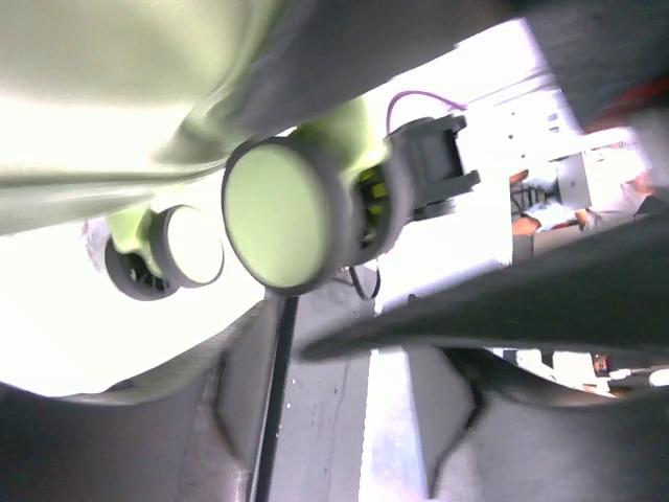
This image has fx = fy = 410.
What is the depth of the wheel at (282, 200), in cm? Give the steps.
Real size ≈ 4.9 cm
Edges: (263, 141), (312, 289)
Size in pixels = √((312 - 263)² + (289 - 141)²) = 156 px
Depth = focal length × real size / size in pixels = 410 × 4.9 / 156 = 12.9 cm
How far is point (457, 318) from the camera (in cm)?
6.2
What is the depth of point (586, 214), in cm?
284.3
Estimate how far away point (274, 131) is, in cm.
11.8
